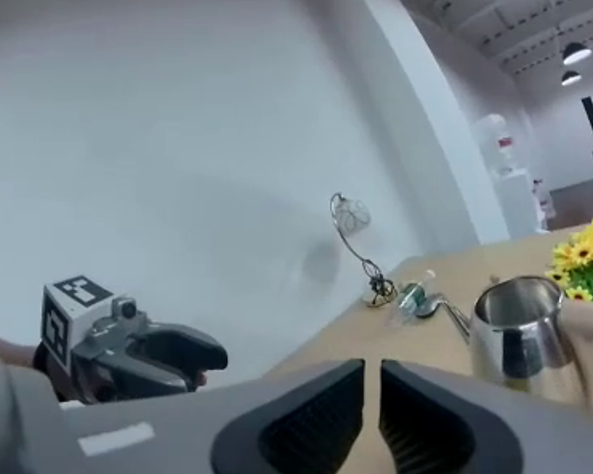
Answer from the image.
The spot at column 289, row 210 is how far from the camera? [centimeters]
89.0 centimeters
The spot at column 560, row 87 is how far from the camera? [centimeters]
240.6 centimeters
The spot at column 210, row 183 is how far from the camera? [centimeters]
79.6 centimeters
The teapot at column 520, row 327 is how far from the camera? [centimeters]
14.3 centimeters
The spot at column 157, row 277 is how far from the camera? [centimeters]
68.0 centimeters
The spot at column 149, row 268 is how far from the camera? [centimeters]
67.7 centimeters
